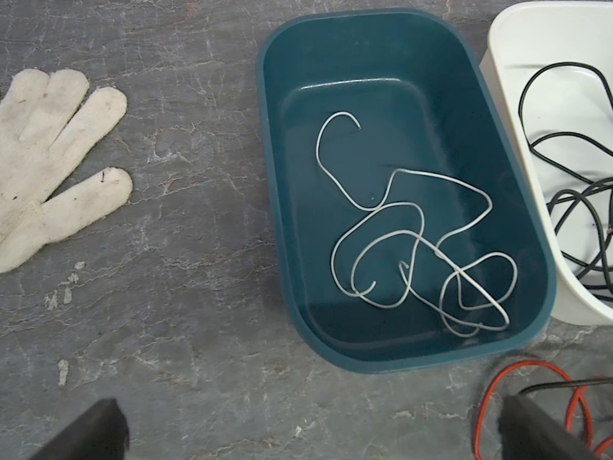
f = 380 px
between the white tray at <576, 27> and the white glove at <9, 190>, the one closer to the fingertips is the white glove.
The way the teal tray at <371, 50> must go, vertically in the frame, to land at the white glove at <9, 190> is down.
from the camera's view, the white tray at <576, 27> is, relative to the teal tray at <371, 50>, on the right.
